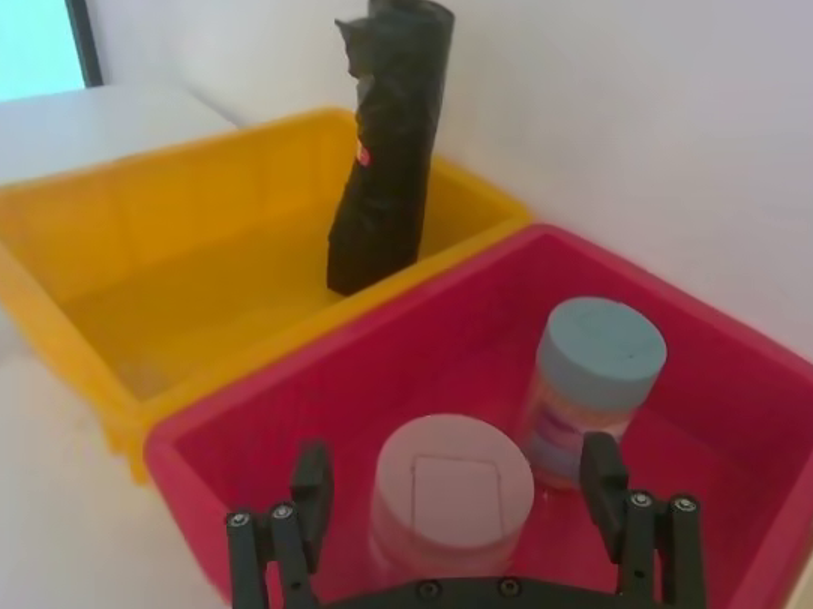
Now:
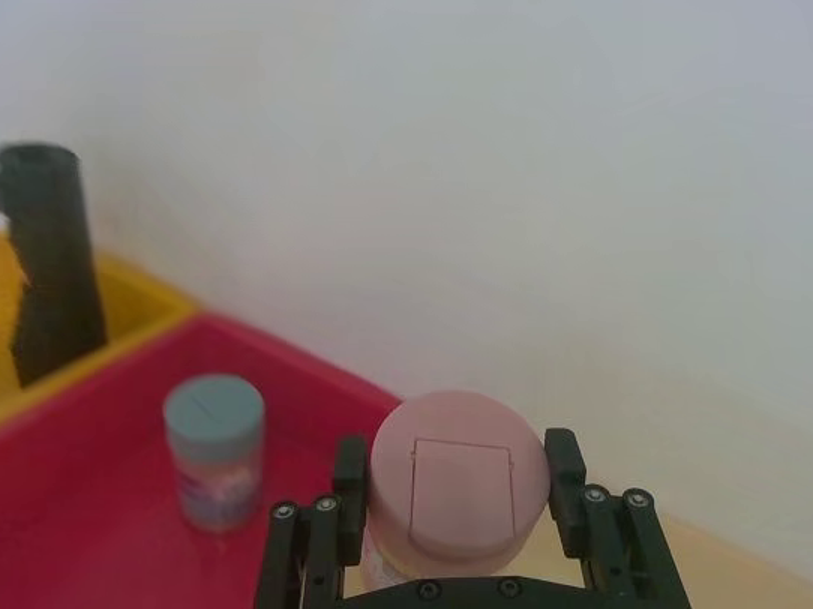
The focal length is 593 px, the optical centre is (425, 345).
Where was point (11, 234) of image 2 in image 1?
[363, 100]
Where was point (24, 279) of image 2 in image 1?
[361, 158]
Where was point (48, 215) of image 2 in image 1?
[413, 77]
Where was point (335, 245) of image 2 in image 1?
[780, 140]
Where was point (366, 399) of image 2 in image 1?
[770, 354]
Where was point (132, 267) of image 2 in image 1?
[451, 163]
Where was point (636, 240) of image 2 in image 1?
out of view
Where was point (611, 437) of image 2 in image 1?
out of view
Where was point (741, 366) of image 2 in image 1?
out of view
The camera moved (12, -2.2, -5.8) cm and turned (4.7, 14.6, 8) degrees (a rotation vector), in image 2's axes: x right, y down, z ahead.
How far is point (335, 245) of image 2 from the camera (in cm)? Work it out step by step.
Match in image 1: (780, 140)
Lens distortion: small
With the camera's turn undone = (780, 140) rotated by (-4.7, -14.6, -8) degrees = (569, 179)
Shift in x = 569 − 335 = 234 px
Pixels from centre = 569 − 425 = 144 px
Depth = (focal length × move right − pixels from centre × move ahead) ÷ shift = (593 × 12 − 144 × (-5.8)) ÷ 234 = (7116 − (-835.2)) ÷ 234 = 7951.2 ÷ 234 = 34.0 cm
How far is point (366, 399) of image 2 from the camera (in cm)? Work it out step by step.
Match in image 1: (770, 354)
Lens distortion: small
With the camera's turn undone = (770, 354) rotated by (-4.7, -14.6, -8) degrees = (593, 366)
Shift in x = 593 − 366 = 227 px
Pixels from centre = 593 − 425 = 168 px
Depth = (focal length × move right − pixels from centre × move ahead) ÷ shift = (593 × 12 − 168 × (-5.8)) ÷ 227 = (7116 − (-974.4)) ÷ 227 = 8090.4 ÷ 227 = 35.6 cm
